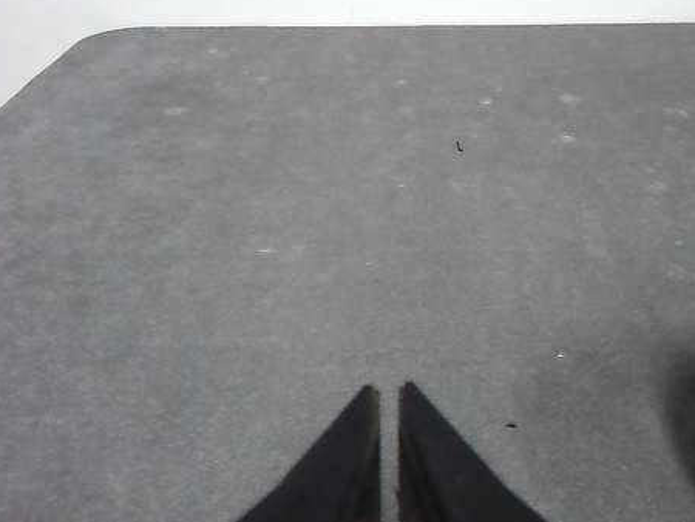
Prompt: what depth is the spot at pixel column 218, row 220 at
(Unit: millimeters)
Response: 408 mm

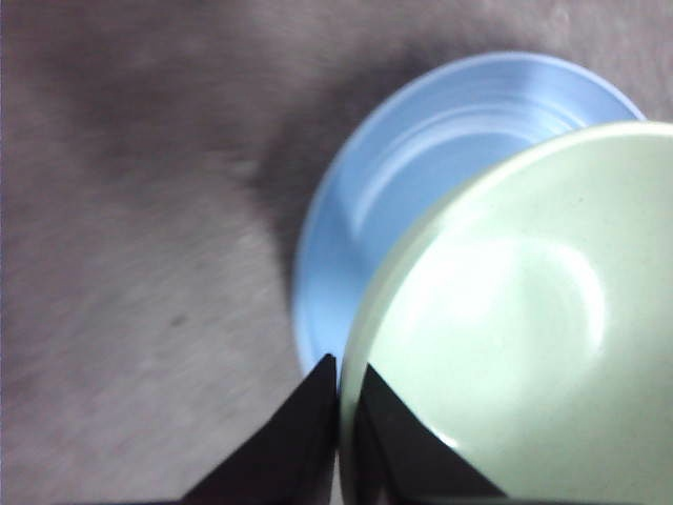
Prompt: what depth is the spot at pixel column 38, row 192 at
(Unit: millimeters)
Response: 188 mm

